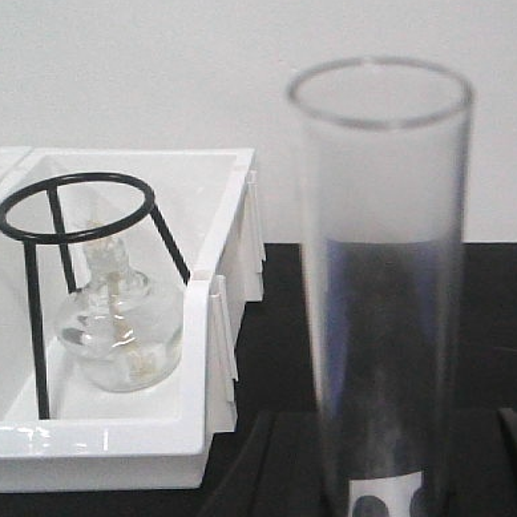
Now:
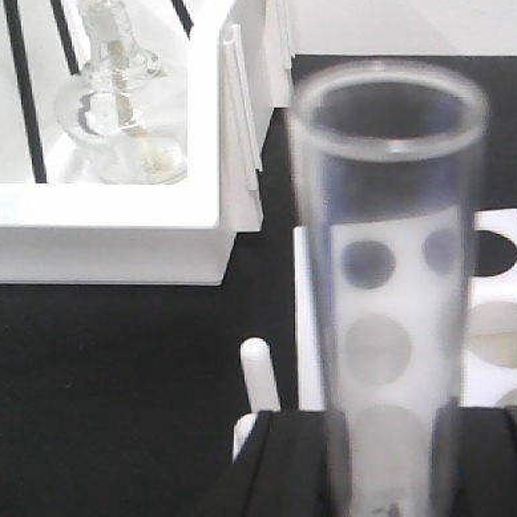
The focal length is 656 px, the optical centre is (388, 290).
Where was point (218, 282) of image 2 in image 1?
[198, 485]
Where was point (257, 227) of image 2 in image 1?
[232, 429]
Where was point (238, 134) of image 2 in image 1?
[219, 359]
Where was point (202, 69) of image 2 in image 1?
[193, 321]
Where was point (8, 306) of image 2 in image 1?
[8, 516]
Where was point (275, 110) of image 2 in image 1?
[247, 304]
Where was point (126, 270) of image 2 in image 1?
[116, 478]
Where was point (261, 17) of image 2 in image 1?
[237, 239]
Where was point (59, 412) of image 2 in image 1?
out of view
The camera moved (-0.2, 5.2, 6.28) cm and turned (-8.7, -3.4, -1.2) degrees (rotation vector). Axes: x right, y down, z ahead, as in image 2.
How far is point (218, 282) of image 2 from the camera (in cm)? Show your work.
In image 1: (198, 485)
Lens distortion: small
Without the rotation = (198, 485) rotated by (8.7, 3.4, 1.2) degrees = (242, 375)
Parallax in y = 375 - 282 = 93 px
Pixels from centre = 375 - 290 = 85 px
Depth = (focal length · move down - pixels from centre · move ahead) / parallax = (656 · 5.2 - 85 · 6.28) / 93 = (3411.2 - 533.8) / 93 = 2877.4 / 93 = 30.9 cm
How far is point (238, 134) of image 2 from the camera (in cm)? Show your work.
In image 1: (219, 359)
Lens distortion: small
Without the rotation = (219, 359) rotated by (8.7, 3.4, 1.2) degrees = (260, 256)
Parallax in y = 256 - 134 = 122 px
Pixels from centre = 256 - 290 = -34 px
Depth = (focal length · move down - pixels from centre · move ahead) / parallax = (656 · 5.2 - (-34) · 6.28) / 122 = (3411.2 - (-213.52)) / 122 = 3624.72 / 122 = 29.7 cm
